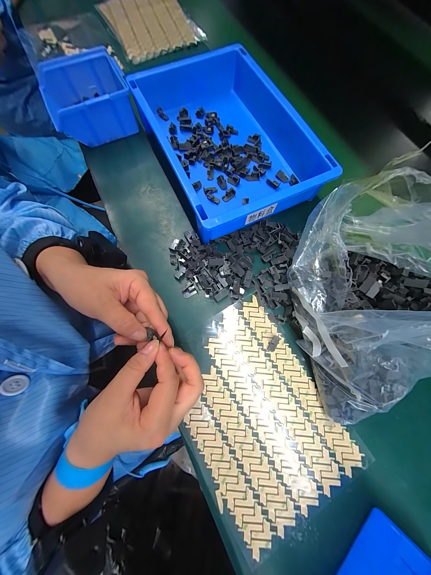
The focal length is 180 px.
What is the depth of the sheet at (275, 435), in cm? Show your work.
Edges: (198, 340), (319, 513)
Physical size ≈ 26.6 cm
Size in the image = √((319 - 198)² + (513 - 340)²) = 211 px
Distance from the camera = focal length · physical size / size in the image = 180 · 26.6 / 211 = 22.7 cm
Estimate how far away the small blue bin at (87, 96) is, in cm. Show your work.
Edges: (73, 55), (97, 146)
Physical size ≈ 16.5 cm
Size in the image = √((97 - 73)² + (146 - 55)²) = 94 px
Distance from the camera = focal length · physical size / size in the image = 180 · 16.5 / 94 = 31.6 cm
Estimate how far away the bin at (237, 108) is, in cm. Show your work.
Edges: (194, 56), (277, 213)
Physical size ≈ 28.7 cm
Size in the image = √((277 - 194)² + (213 - 56)²) = 178 px
Distance from the camera = focal length · physical size / size in the image = 180 · 28.7 / 178 = 29.0 cm
